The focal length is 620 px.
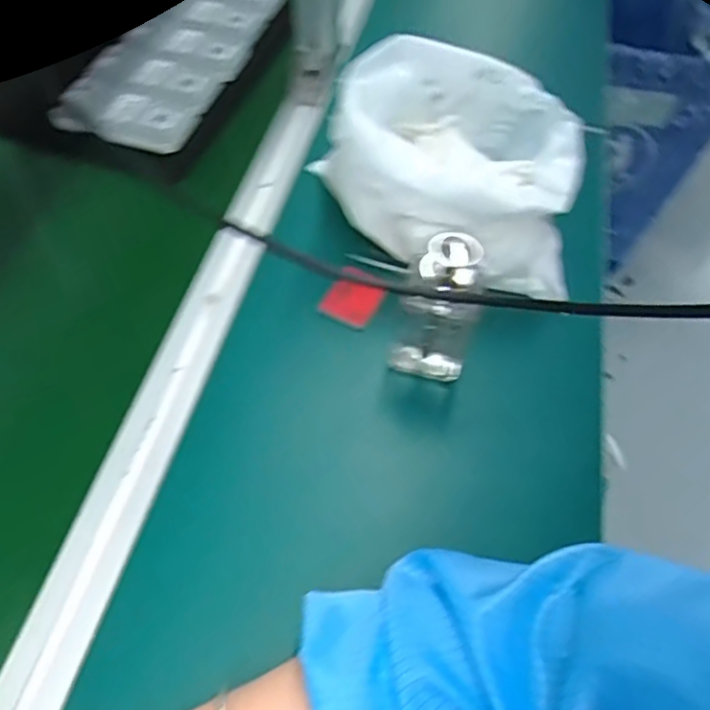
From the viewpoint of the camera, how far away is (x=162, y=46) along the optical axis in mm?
622

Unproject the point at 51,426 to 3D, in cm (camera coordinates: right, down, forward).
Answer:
(-35.4, 8.3, 72.7)

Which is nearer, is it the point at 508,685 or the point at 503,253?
the point at 508,685

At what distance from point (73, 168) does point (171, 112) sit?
165 millimetres

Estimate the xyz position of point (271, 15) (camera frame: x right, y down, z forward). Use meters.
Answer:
(-0.089, -0.359, 0.660)

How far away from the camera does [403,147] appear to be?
439mm

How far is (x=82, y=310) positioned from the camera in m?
0.726

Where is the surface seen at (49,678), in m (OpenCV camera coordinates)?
(-0.173, 0.183, 0.353)

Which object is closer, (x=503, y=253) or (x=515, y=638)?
(x=515, y=638)

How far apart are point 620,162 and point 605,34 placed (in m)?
0.523

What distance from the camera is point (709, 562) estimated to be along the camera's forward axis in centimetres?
57.7

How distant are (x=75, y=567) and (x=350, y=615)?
17.9 cm

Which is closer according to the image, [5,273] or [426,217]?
[426,217]

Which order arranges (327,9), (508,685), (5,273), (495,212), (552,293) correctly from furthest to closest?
1. (5,273)
2. (327,9)
3. (552,293)
4. (495,212)
5. (508,685)

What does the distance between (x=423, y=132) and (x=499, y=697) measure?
42.1cm

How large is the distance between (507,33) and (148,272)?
549mm

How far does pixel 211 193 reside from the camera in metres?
0.711

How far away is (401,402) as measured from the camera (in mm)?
487

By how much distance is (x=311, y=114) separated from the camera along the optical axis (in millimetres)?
601

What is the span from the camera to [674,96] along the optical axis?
96.4 cm

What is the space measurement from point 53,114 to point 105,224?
15.7cm

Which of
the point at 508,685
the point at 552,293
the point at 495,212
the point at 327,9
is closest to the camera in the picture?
the point at 508,685

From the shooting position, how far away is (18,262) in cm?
68.6
